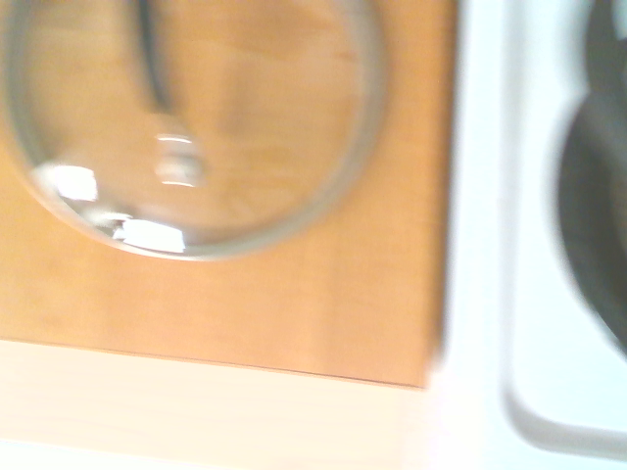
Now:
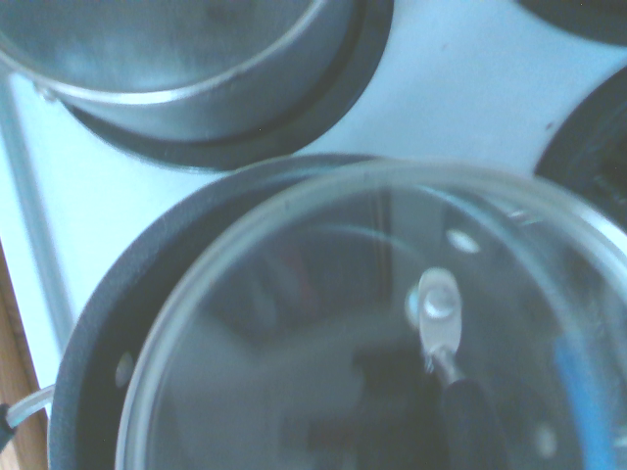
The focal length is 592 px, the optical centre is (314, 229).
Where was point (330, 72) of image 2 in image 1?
out of view
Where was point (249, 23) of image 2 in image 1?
out of view
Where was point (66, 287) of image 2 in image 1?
out of view
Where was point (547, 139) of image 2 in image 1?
out of view
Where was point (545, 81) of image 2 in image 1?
out of view
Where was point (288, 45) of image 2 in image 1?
out of view
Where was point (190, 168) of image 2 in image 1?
out of view
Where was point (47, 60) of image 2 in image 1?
out of view
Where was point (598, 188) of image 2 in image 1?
out of view
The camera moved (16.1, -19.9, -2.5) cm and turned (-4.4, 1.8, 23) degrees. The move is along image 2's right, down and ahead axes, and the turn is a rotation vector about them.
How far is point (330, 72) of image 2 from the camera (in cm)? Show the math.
Match in image 1: out of view, so can't triangulate
Estimated depth ≈ 30.4 cm
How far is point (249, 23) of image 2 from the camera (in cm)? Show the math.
Match in image 1: out of view, so can't triangulate
Estimated depth ≈ 21.7 cm
